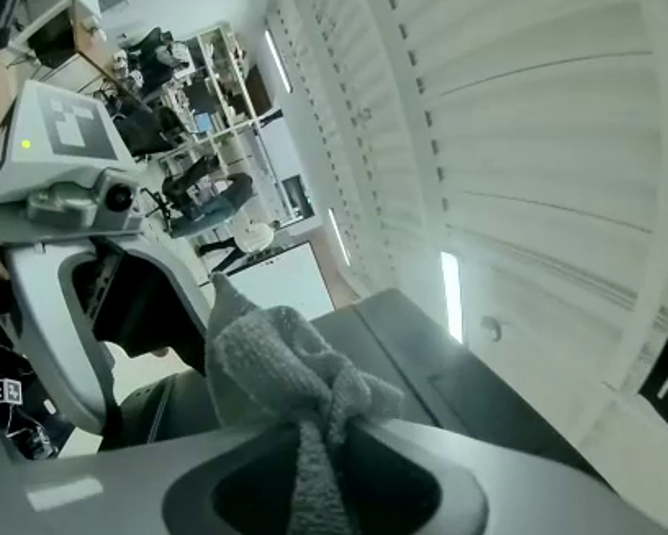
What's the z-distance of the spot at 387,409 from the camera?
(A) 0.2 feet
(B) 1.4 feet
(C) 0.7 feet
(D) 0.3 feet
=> D
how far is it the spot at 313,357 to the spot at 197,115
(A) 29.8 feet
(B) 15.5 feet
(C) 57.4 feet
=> B
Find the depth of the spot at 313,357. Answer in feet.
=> 0.3 feet
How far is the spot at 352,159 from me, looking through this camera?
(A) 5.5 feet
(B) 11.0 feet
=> B
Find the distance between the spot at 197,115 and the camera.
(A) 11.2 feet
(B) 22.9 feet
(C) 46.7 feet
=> A
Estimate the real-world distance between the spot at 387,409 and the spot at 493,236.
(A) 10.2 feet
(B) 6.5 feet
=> B
